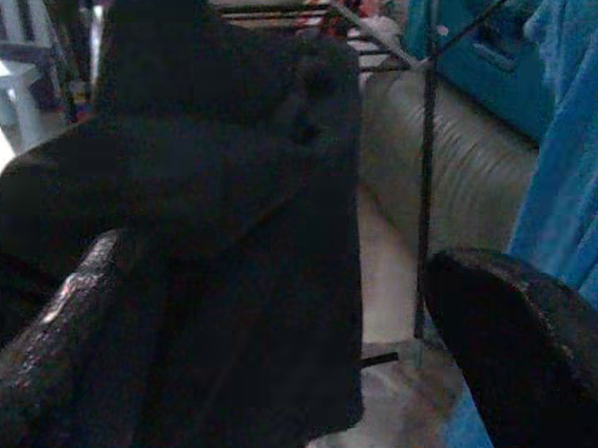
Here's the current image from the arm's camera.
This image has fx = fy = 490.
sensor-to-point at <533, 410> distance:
69 millimeters
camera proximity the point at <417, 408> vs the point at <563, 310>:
The point at <563, 310>
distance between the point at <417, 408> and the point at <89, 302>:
870 millimeters
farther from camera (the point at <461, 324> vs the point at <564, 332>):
The point at <461, 324>
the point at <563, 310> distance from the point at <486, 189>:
763 millimeters
